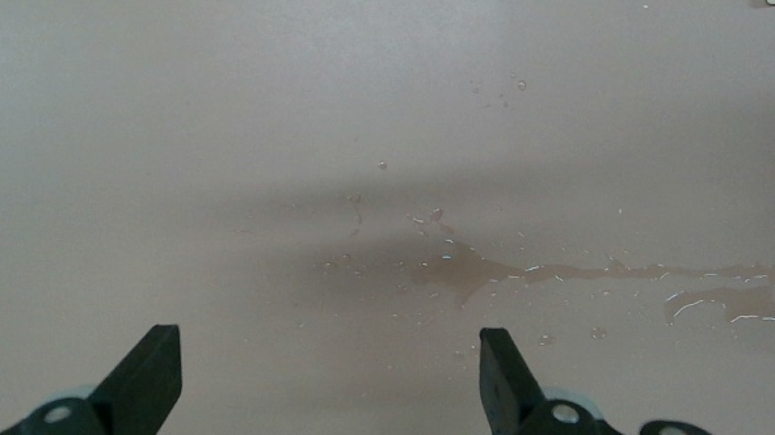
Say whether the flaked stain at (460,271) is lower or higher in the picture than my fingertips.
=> higher
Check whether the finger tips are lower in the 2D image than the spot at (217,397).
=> no
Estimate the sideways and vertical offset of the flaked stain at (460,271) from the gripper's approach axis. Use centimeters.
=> 10.9 cm to the right and 9.7 cm down
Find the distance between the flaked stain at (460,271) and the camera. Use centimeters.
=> about 52.3 cm
